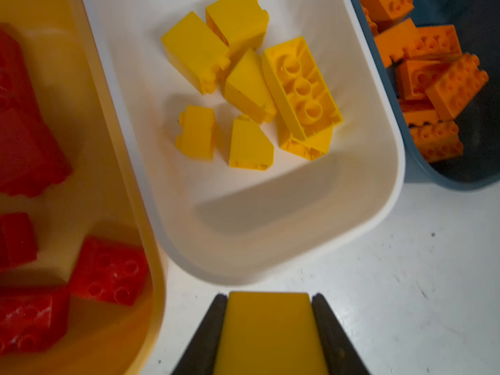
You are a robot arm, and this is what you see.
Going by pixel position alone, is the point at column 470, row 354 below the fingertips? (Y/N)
Y
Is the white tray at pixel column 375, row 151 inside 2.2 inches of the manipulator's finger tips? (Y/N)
N
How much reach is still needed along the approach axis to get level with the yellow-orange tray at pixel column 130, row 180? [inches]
roughly 1.9 inches
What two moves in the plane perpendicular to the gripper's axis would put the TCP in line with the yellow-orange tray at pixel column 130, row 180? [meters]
left: 0.072 meters, up: 0.026 meters
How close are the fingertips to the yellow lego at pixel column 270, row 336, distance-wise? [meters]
roughly 0.019 meters
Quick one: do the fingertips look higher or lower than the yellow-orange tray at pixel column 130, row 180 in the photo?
lower
